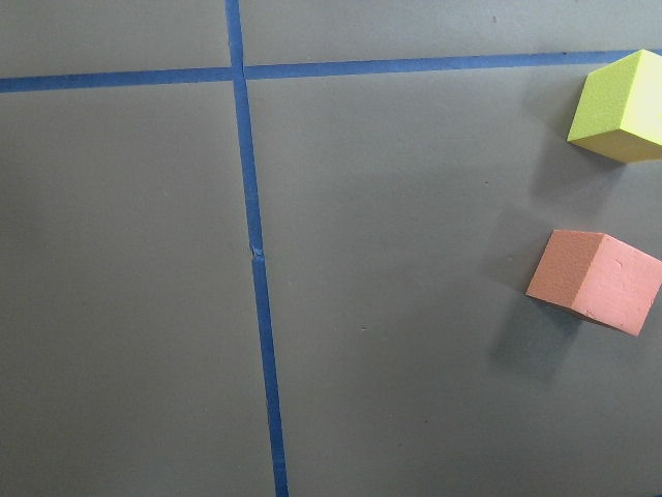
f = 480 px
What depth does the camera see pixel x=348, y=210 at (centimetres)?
38.0 centimetres.
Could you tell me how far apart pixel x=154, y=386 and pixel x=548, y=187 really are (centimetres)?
35.7 centimetres.
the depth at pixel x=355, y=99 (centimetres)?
37.4 centimetres.
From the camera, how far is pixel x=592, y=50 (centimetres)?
39.9 centimetres.
